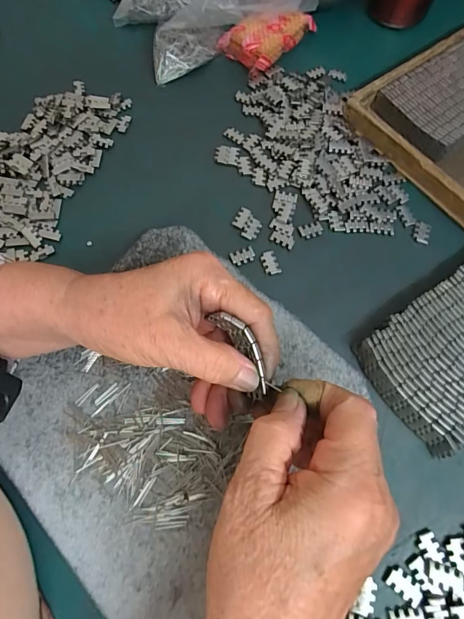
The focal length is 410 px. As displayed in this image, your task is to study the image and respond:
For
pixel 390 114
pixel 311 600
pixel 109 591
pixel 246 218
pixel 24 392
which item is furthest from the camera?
pixel 390 114

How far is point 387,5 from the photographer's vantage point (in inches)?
16.64

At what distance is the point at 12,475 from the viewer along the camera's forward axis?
0.878 ft

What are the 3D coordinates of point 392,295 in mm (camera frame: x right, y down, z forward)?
(129, -14, 336)

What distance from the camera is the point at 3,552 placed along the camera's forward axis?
0.228m

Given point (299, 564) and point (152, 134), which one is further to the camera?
point (152, 134)

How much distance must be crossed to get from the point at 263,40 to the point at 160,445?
38.6 centimetres

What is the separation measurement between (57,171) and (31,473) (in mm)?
242

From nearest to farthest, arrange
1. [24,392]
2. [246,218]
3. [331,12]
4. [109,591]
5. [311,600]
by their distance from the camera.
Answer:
[311,600]
[109,591]
[24,392]
[246,218]
[331,12]

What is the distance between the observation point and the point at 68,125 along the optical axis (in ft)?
1.193

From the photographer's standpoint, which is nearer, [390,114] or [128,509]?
[128,509]

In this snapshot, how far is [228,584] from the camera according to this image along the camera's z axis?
6.79 inches

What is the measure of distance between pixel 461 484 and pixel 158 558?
0.650 feet

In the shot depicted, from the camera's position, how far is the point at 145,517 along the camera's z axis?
0.264m

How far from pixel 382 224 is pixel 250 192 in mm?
116

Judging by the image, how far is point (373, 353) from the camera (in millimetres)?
293

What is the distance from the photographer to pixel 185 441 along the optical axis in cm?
27.7

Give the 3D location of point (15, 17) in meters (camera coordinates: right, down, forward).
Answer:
(-0.257, -0.347, 0.429)

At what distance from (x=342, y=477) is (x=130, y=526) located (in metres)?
0.151

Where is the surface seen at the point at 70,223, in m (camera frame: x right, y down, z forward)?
(-0.140, -0.076, 0.336)

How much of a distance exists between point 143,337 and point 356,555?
0.129 metres

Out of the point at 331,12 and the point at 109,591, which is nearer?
the point at 109,591

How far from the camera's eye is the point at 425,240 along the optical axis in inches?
13.56
